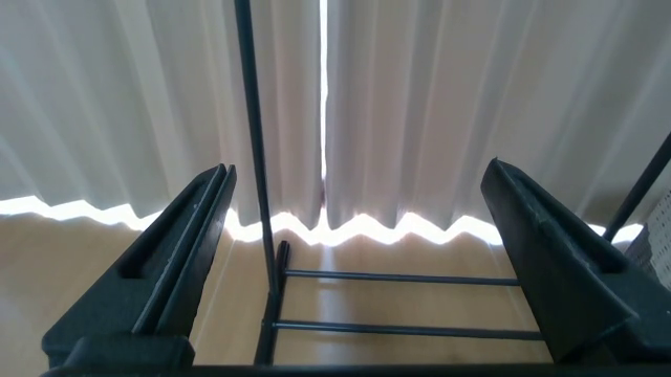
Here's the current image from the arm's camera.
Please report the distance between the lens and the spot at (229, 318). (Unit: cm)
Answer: 83.9 centimetres
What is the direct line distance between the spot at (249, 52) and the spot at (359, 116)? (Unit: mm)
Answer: 431 millimetres
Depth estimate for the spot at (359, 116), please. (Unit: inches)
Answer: 34.8 inches
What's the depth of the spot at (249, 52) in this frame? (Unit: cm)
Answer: 49.8 centimetres
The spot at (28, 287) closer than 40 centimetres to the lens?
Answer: no
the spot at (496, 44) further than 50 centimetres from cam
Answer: yes
